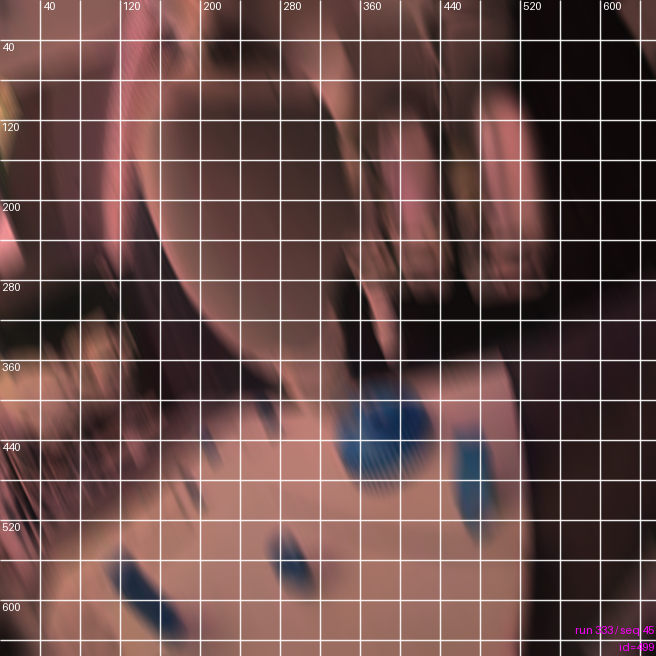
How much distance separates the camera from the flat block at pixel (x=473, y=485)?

5.6 cm.

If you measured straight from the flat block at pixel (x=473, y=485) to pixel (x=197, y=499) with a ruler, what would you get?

22.0 cm.

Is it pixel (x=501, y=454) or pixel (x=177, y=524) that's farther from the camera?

Pixel (x=177, y=524).

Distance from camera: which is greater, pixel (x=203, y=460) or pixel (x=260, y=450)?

Pixel (x=203, y=460).

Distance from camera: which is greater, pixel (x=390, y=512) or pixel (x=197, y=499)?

Pixel (x=197, y=499).

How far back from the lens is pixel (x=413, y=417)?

11.8 cm.

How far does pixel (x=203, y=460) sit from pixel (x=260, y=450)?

10.8 cm.

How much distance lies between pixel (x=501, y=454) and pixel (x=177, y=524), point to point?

22.9 cm.

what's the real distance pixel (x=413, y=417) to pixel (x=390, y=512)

4.7 cm.

